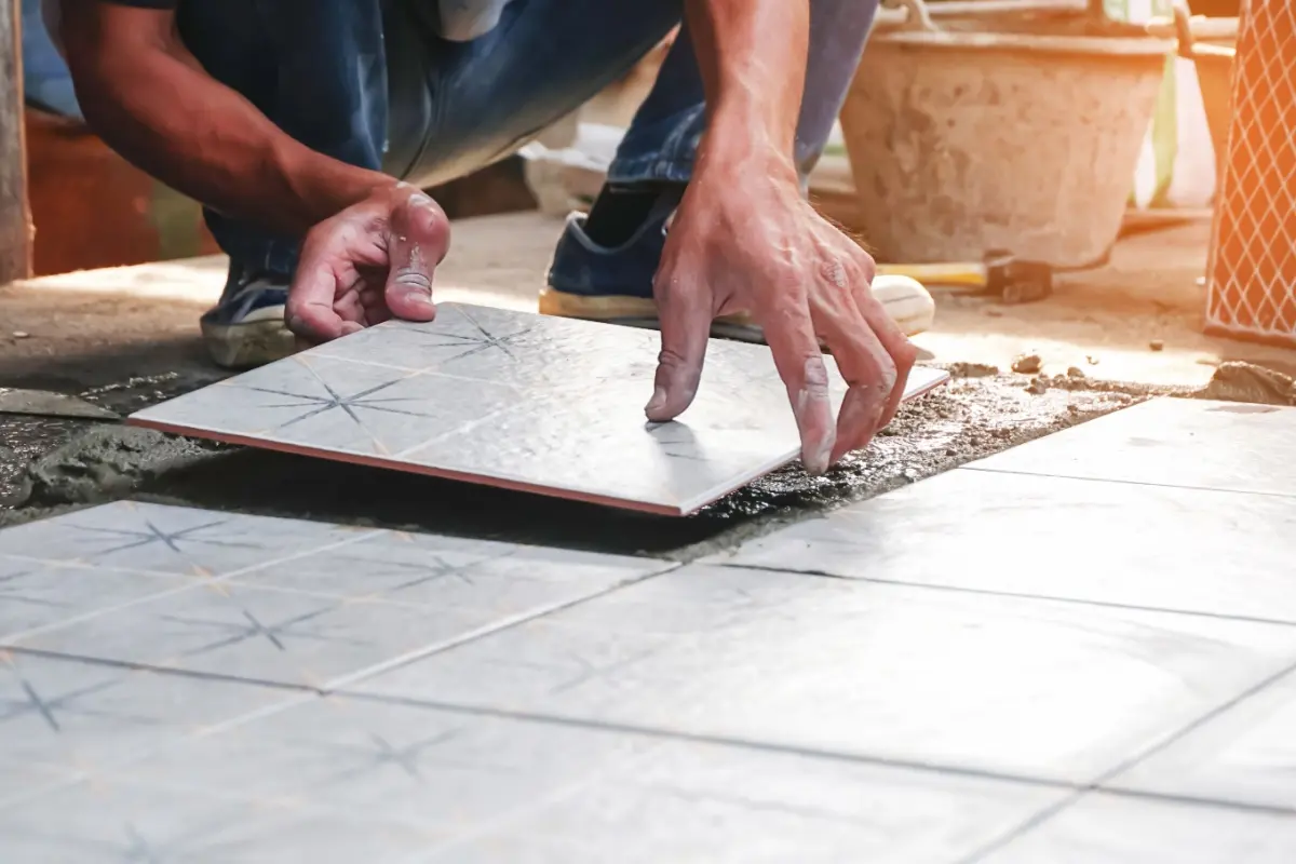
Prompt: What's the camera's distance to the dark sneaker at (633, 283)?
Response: approximately 1.67m

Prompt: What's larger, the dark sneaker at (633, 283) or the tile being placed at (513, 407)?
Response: the tile being placed

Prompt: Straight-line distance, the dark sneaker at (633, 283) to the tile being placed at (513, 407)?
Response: approximately 0.46m

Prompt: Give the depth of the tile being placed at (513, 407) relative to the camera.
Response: approximately 1.23m

